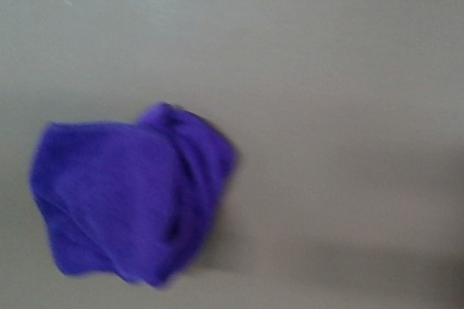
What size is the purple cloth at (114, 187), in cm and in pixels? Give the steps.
Real size: about 15.6 cm
Endpoints: (30, 176), (219, 202)
Size in the image = sqrt((219 - 30)^2 + (202 - 176)^2) = 191 px
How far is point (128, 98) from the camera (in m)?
0.362
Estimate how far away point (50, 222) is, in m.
0.381
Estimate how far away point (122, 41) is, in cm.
35.2
